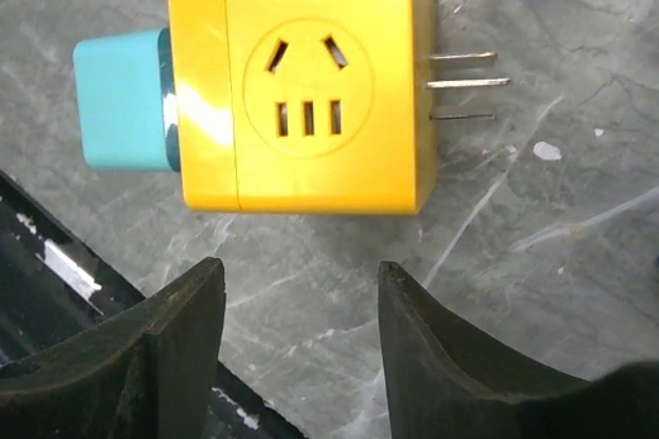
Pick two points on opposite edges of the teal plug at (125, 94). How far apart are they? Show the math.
True size ≈ 3.9 cm
Opposite edges: (120, 34), (132, 169)
Size in the image = √((132 − 120)² + (169 − 34)²) = 136 px
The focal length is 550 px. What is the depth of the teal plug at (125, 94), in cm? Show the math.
Distance from the camera = focal length × true size ÷ size in the image = 550 × 3.9 ÷ 136 = 15.8 cm
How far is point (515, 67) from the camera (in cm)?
16.7
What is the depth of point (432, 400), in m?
0.073
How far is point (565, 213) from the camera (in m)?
0.170
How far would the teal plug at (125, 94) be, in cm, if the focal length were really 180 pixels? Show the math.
Distance from the camera = focal length × true size ÷ size in the image = 180 × 3.9 ÷ 136 = 5.2 cm
